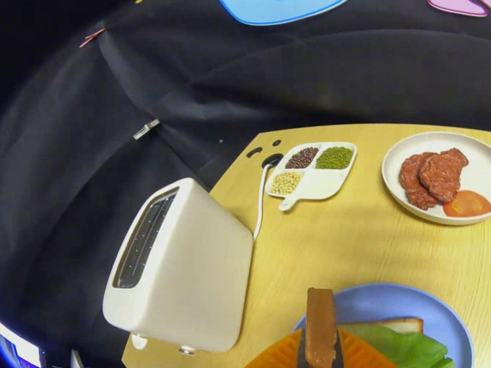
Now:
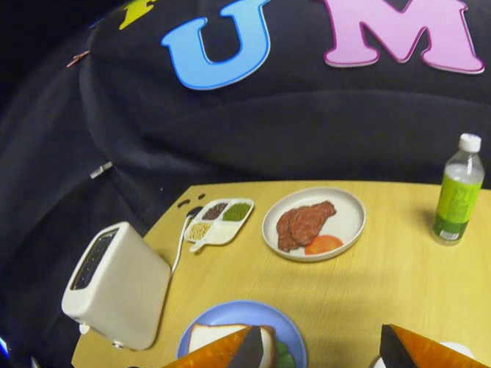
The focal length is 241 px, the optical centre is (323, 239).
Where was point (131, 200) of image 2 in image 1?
[185, 156]
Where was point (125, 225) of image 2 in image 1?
[187, 183]
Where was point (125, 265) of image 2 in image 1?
[192, 236]
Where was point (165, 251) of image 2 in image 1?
[241, 210]
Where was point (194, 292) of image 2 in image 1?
[292, 266]
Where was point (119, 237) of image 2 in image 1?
[182, 199]
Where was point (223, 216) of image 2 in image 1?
[316, 163]
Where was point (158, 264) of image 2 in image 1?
[236, 229]
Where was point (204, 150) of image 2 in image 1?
[276, 91]
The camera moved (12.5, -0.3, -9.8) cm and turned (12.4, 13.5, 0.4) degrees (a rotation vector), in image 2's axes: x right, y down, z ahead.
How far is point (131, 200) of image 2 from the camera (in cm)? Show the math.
Match in image 1: (185, 156)
Lens distortion: too large to triangulate
Estimated depth ~ 77.5 cm
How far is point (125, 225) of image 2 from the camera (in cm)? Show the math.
Match in image 1: (187, 183)
Lens distortion: too large to triangulate
Estimated depth ~ 32.2 cm
